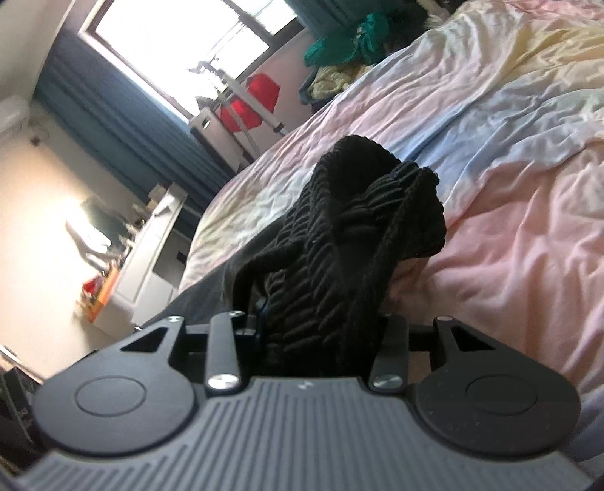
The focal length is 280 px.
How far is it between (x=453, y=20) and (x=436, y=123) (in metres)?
0.568

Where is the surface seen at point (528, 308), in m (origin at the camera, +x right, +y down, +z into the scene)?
(0.175, 0.056, 0.166)

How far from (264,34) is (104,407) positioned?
2.218m

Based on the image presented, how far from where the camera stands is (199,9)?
1454 millimetres

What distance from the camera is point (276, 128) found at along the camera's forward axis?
1371 millimetres

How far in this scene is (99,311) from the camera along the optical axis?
1200 millimetres

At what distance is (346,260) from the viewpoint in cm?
9.8

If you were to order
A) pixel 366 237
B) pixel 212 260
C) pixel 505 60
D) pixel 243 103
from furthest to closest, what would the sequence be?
pixel 243 103 → pixel 212 260 → pixel 505 60 → pixel 366 237

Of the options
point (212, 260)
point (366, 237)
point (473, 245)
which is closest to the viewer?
point (366, 237)

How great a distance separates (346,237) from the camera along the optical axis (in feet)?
0.340

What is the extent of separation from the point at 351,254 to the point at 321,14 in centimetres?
193.0

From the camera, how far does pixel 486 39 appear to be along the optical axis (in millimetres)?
437

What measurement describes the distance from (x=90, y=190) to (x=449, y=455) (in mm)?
2526

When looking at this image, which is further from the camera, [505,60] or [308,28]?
[308,28]

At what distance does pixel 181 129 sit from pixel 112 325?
146.1cm

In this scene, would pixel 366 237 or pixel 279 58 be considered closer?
pixel 366 237

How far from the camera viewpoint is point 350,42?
4.550 ft

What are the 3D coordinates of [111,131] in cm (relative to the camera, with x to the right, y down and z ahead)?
(-163.1, -88.1, 178.9)

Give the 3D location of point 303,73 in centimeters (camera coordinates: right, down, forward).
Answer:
(-2.8, -113.4, 170.6)

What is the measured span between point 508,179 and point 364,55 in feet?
4.654

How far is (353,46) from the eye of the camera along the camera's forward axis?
4.532 feet

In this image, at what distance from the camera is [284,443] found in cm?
4.0
